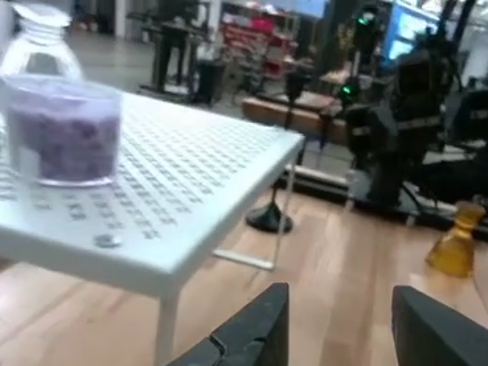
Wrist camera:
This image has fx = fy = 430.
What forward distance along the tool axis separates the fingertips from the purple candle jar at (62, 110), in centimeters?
10.5 centimeters

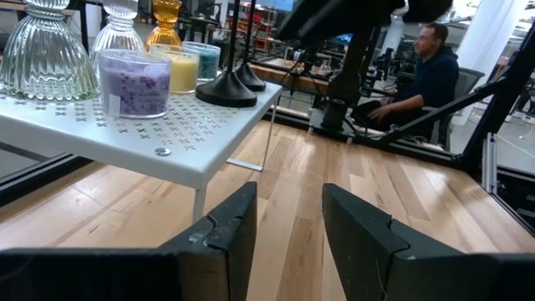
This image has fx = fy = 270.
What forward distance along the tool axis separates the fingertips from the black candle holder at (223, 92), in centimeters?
20.2 centimeters

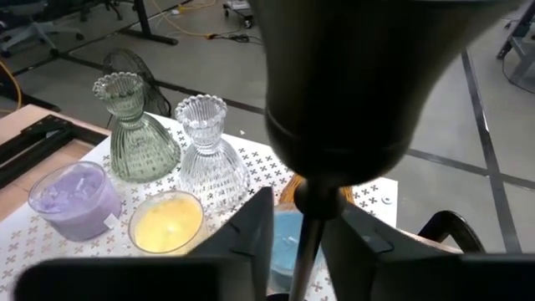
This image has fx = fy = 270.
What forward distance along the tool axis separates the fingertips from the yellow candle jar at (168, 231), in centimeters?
5.9 centimeters

